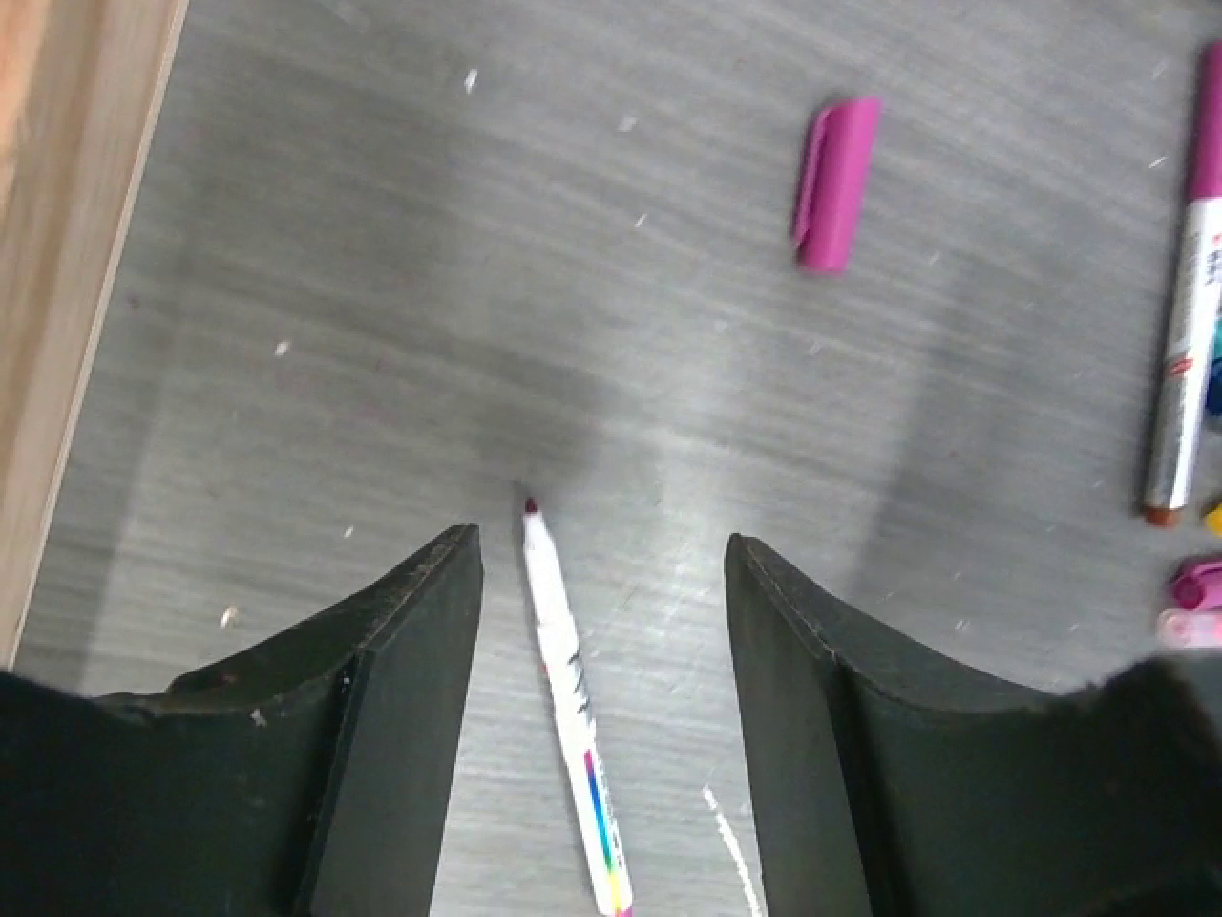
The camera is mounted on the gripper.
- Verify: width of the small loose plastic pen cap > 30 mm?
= no
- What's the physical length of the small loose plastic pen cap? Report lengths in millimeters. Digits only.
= 41
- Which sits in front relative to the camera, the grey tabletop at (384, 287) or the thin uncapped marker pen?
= grey tabletop
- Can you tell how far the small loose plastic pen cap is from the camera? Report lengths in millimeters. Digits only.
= 182
